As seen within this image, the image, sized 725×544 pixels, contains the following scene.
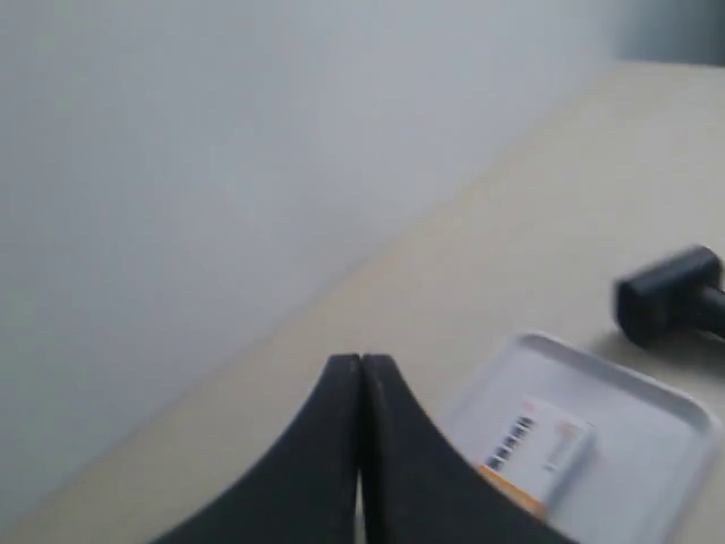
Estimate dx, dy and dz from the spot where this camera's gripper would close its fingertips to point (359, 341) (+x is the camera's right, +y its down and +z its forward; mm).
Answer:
(-3, 79, 534)

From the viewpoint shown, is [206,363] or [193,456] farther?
[206,363]

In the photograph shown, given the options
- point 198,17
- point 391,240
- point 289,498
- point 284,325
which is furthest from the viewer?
point 391,240

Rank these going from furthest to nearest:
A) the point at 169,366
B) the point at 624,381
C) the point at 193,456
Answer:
1. the point at 169,366
2. the point at 193,456
3. the point at 624,381

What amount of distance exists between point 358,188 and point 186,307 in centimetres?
26.6

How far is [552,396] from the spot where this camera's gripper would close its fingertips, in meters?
0.448

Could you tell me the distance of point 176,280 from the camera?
2.072 ft

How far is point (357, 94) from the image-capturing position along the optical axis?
69.2cm

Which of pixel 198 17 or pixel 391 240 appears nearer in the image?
pixel 198 17

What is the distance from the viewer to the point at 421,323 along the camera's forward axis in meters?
0.644

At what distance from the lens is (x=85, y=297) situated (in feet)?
1.898

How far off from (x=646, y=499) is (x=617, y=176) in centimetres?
44.9

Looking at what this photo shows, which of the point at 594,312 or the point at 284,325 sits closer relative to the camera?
the point at 594,312

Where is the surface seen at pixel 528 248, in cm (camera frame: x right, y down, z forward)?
(20.7, 0.2, 68.8)

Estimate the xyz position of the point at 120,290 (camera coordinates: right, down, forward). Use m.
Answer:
(-0.255, 0.047, 0.597)

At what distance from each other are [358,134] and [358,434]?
0.640 metres

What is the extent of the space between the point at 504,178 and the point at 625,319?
0.352 meters

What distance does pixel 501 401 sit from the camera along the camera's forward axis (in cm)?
53.0

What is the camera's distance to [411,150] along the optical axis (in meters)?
0.777

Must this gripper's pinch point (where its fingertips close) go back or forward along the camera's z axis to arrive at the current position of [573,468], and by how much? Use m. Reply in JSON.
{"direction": "forward", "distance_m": 0.337}

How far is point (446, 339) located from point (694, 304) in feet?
0.778

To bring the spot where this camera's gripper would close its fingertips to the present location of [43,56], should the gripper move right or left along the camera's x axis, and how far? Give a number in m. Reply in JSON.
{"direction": "left", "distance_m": 0.276}

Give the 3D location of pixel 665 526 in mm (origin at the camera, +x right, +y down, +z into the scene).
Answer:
(220, 202, 406)

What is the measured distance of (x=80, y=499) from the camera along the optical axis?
1.968ft

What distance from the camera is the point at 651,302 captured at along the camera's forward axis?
50.3cm

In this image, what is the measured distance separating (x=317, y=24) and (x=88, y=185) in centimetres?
29.9

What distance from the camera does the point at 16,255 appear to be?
528 mm
